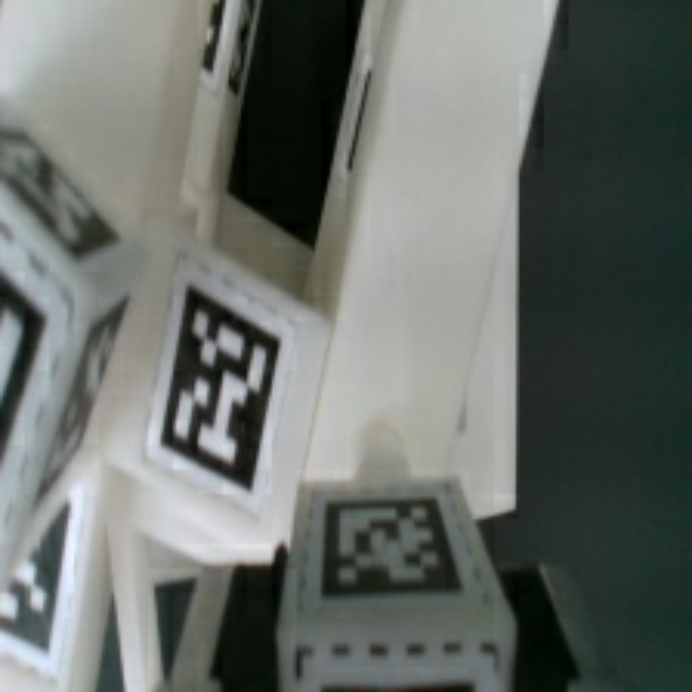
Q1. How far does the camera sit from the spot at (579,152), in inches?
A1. The spot at (579,152) sits about 8.1 in away.

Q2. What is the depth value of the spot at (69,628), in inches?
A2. I'd estimate 4.0 in.

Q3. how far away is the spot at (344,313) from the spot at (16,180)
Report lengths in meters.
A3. Straight line: 0.058 m.

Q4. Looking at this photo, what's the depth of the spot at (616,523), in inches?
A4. 8.8 in from the camera.

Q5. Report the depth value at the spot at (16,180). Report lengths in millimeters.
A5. Roughly 73 mm from the viewpoint.

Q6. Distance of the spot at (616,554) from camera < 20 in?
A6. Yes.

